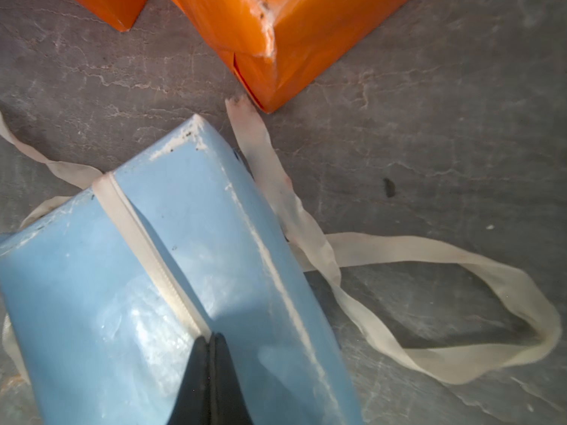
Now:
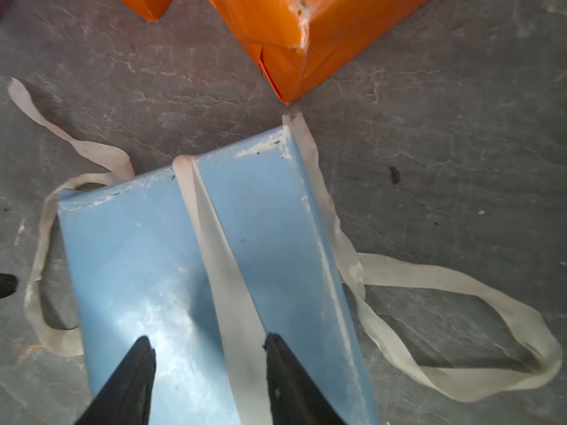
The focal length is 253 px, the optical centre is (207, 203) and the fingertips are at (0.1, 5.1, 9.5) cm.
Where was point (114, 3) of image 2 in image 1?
[85, 14]
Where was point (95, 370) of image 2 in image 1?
[46, 416]
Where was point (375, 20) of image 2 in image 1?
[357, 17]
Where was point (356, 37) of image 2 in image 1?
[337, 37]
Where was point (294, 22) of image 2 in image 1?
[257, 27]
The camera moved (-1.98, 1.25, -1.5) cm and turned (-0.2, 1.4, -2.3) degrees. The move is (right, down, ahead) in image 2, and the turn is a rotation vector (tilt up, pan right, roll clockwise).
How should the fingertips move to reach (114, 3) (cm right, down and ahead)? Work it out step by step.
Match in image 1: (85, 14)
Lens distortion: small
With the camera's turn undone = (85, 14) rotated by (0.2, -1.4, 2.3) degrees = (85, 5)
Disparity in x = 85 − 114 = -29 px
Pixels from centre = 85 − 207 = -122 px
Depth = (focal length × move right − pixels from centre × move ahead) / disparity = (253 × (-1.98) − (-122) × (-1.5)) / (-29) = (-500.94 − 183) / (-29) = -683.94 / (-29) = 23.6 cm
Right of the camera ≈ -8.7 cm
Down from the camera ≈ -17.4 cm
From the fingertips = (right, down, depth) − fingertips = (-8.7, -17.4, 23.6) − (0.1, 5.1, 9.5) = (-8.8, -22.5, 14.1) cm
Between the fingers? no
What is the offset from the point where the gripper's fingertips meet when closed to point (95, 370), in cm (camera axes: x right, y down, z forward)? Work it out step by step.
Match in image 1: (46, 416)
Lens distortion: small
With the camera's turn undone = (46, 416) rotated by (0.2, -1.4, 2.3) degrees = (29, 411)
Disparity in x = 29 − 95 = -66 px
Pixels from centre = 29 − 207 = -178 px
Depth = (focal length × move right − pixels from centre × move ahead) / disparity = (253 × (-1.98) − (-178) × (-1.5)) / (-66) = (-500.94 − 267) / (-66) = -767.94 / (-66) = 11.6 cm
Right of the camera ≈ -5.2 cm
Down from the camera ≈ 7.1 cm
From the fingertips = (right, down, depth) − fingertips = (-5.2, 7.1, 11.6) − (0.1, 5.1, 9.5) = (-5.3, 2.0, 2.1) cm
Between the fingers? no
